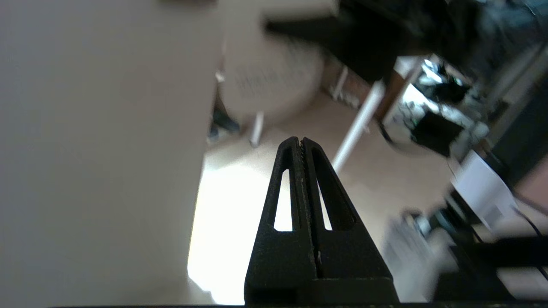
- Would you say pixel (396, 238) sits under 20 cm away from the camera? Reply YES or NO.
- NO
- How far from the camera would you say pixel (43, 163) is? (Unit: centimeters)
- 40.6 cm
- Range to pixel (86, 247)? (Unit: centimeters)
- 56.8 cm
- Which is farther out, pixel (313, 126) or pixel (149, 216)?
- pixel (313, 126)
